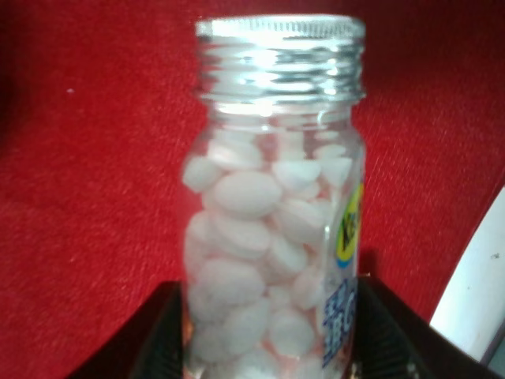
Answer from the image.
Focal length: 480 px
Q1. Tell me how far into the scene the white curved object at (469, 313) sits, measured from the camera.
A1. Its depth is about 26.0 cm.

